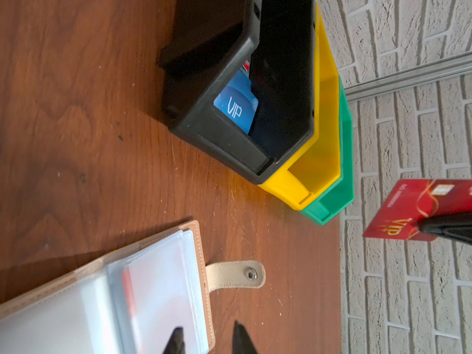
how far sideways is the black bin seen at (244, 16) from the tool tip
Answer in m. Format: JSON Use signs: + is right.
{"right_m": 0.021}

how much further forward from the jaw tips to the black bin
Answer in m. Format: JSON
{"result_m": 0.099}

